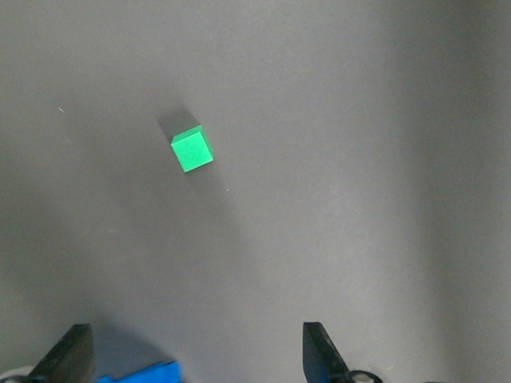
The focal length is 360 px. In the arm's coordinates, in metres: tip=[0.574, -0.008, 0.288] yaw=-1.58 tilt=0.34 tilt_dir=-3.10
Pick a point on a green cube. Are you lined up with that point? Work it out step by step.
Green cube: at (192, 150)
Where the gripper would land: (207, 160)
Gap right in the image ≈ -0.015 m
Gap up in the image ≈ 0.022 m
Image right, in the arm's axes = (cos(yaw), sin(yaw)) = (cos(-1.58), sin(-1.58)) = (-0.009, -1.000)
Image up, in the arm's axes = (-sin(yaw), cos(yaw)) = (1.000, -0.009)
Move = gap right × image right + gap up × image up = -0.015 × (-0.009, -1.000) + 0.022 × (1.000, -0.009) = (0.022, 0.015) m
Goal = tip + move = (0.574, -0.008) + (0.022, 0.015) = (0.596, 0.007) m
Length of the move = √(0.022² + 0.015²) = 0.027 m
Lined up (within 0.02 m)? 0.027 ≥ 0.02, so no
